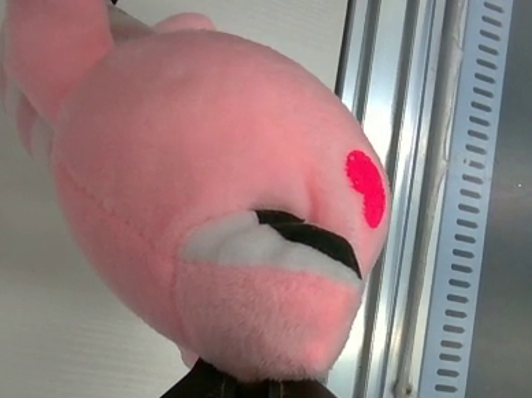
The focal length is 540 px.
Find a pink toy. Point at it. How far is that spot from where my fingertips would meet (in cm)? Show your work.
Where the fingertips would meet: at (253, 343), depth ≈ 14.9 cm
Pink toy: at (223, 192), depth ≈ 10.6 cm
Ahead = object depth - fingertip depth = 10.6 - 14.9 = -4.3 cm
Right of the fingertips ≈ -0.6 cm
Down from the fingertips ≈ -3.5 cm
Straight-line distance = sqrt(ahead^2 + right^2 + down^2) = sqrt((-4.3)^2 + (-0.6)^2 + (-3.5)^2) = 5.6 cm
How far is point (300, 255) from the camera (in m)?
0.10
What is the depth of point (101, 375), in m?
0.31
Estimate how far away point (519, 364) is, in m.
0.40
